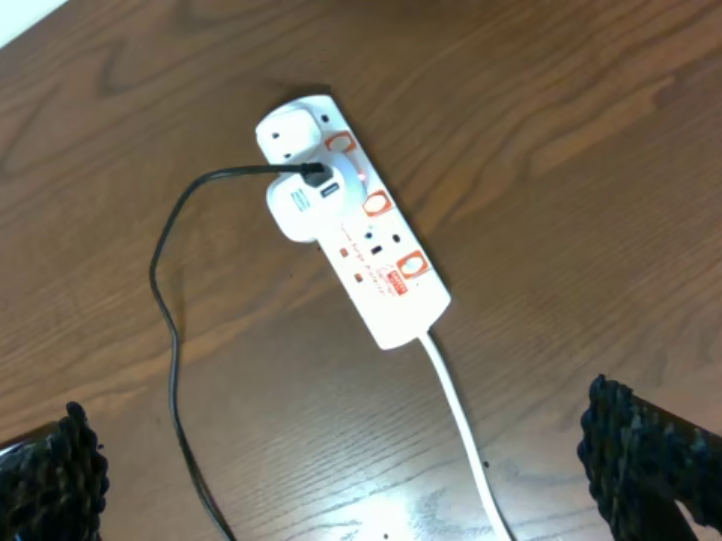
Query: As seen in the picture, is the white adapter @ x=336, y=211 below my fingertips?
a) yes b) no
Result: b
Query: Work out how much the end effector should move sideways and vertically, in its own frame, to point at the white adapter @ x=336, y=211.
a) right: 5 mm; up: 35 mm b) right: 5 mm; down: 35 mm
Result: b
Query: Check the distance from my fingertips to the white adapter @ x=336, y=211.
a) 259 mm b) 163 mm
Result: a
